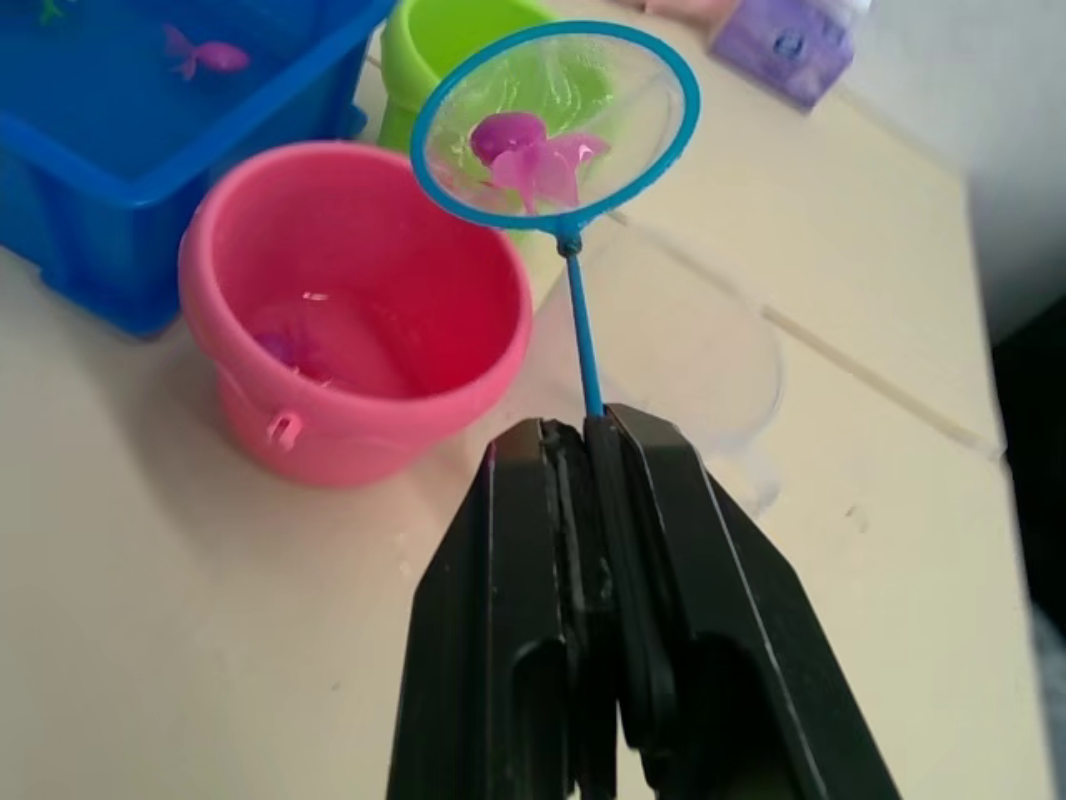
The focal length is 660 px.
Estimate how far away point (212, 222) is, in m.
0.189
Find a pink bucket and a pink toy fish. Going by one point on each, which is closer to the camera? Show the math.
Pink bucket: pixel (360, 317), depth ≈ 27.7 cm
Pink toy fish: pixel (220, 57), depth ≈ 32.7 cm
Compare the depths: 27.7 < 32.7
Closer to the camera: pink bucket
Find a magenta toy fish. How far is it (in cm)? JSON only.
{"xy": [527, 162], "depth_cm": 18.1}
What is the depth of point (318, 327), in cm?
26.8
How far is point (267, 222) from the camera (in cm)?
22.5
